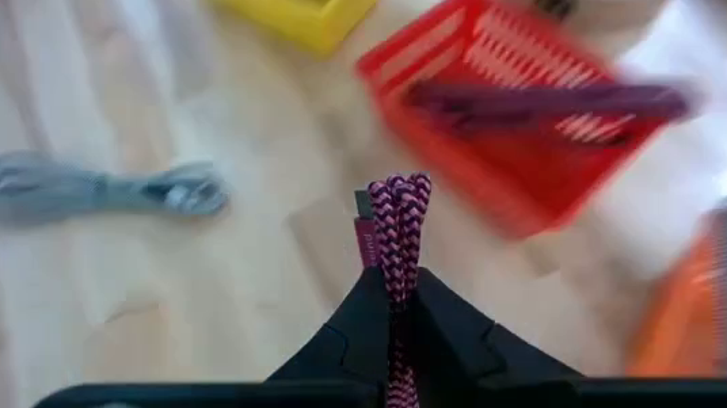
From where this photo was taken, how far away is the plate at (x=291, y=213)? I don't see a plate.
Where in the image do you see a red basket, and how far from the camera (in centimetres)? (x=526, y=137), 30.3 cm
Is distance camera to pixel (x=646, y=50) smaller than 51 cm? yes
